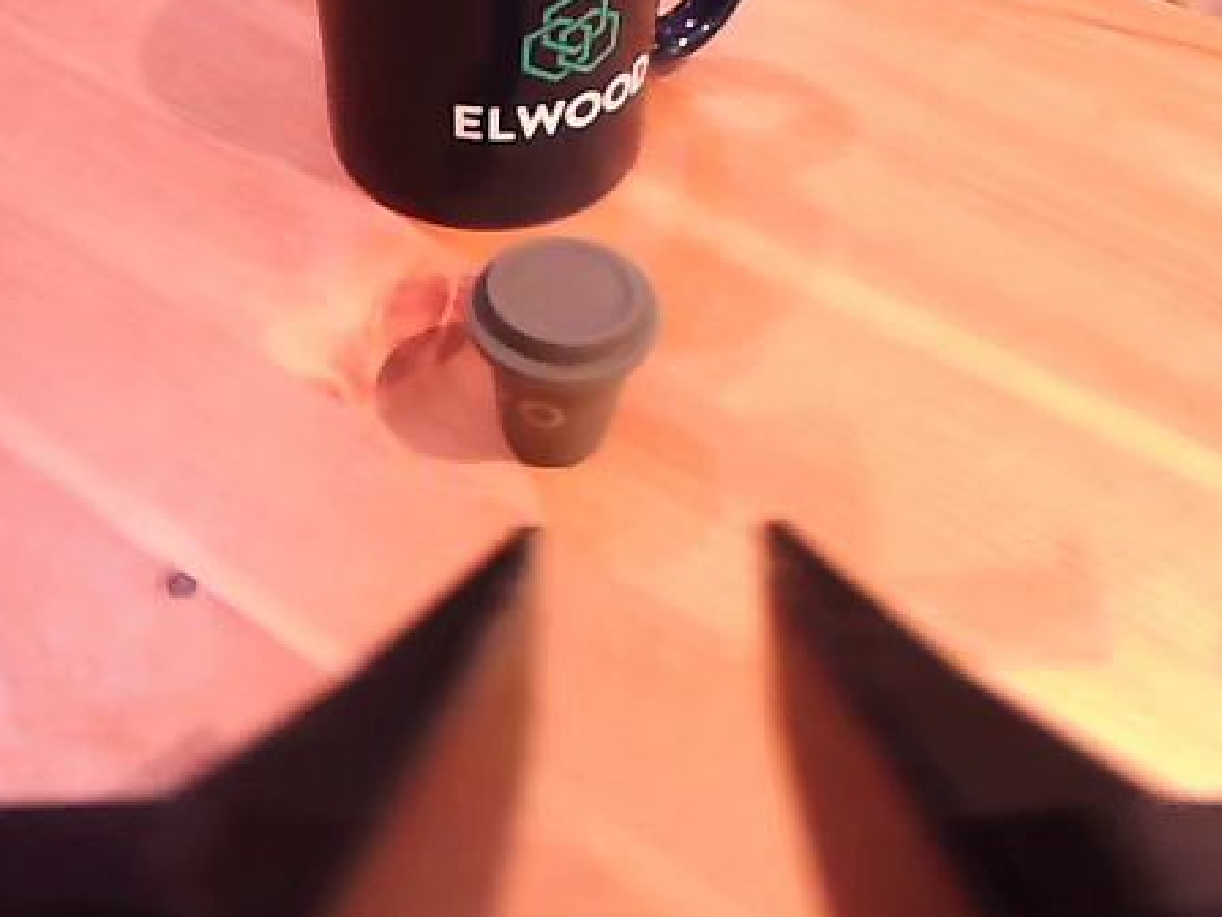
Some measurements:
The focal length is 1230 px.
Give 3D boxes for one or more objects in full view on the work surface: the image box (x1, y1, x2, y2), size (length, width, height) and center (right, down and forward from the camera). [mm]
miniature brown coffee cup: [466, 237, 660, 467]; [32, 31, 41]; [-11, -17, 243] mm

